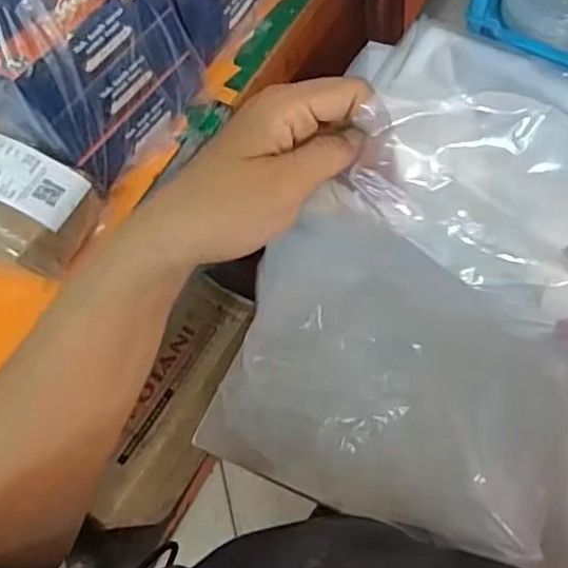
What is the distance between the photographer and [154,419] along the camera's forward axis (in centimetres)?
112.9

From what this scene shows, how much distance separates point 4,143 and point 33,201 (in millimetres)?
61

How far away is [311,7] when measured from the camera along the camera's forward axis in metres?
0.74

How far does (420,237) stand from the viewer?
0.956 ft

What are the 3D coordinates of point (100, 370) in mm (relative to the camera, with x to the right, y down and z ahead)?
(-80, 37, 312)

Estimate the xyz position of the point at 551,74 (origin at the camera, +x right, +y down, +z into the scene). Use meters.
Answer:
(0.292, -0.229, 0.597)

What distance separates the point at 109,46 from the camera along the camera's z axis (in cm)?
56.2

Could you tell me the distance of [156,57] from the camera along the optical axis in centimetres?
61.1

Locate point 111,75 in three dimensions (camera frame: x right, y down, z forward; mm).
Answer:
(-153, -199, 585)

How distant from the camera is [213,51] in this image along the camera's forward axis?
0.70 m

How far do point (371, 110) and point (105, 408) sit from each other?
0.20 m

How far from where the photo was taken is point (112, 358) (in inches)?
12.31

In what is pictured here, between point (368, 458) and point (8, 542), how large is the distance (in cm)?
28.9

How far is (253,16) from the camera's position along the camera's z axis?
722mm

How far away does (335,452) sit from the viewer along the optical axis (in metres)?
0.55
